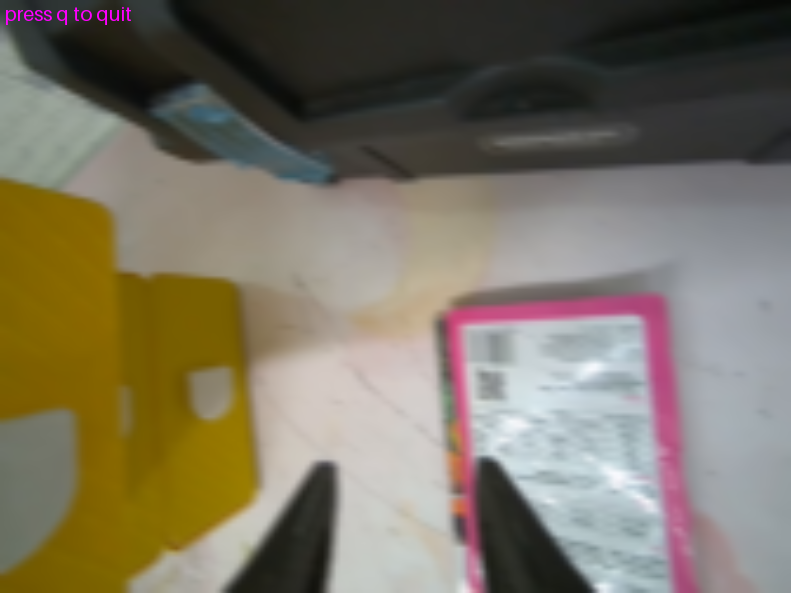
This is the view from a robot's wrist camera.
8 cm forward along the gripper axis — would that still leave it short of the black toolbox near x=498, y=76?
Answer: No.
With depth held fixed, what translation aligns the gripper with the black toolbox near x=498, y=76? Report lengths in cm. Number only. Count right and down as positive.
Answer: (2.8, -9.7)
